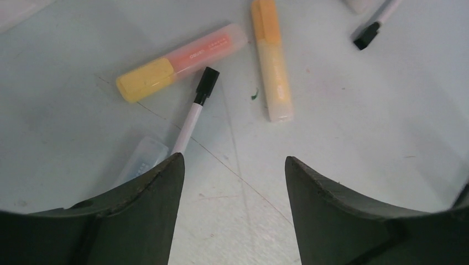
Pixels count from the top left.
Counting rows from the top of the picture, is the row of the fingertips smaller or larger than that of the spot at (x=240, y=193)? The row number is smaller for the fingertips.
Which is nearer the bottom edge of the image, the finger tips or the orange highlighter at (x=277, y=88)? The finger tips are nearer the bottom of the image than the orange highlighter at (x=277, y=88).
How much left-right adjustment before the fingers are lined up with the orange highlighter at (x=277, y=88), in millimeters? Looks like 40 millimeters right.
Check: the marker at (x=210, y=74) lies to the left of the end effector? yes
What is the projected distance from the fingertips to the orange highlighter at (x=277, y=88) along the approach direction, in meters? Still 0.087 meters.
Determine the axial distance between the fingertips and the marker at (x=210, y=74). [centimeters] Approx. 8.7 centimeters.
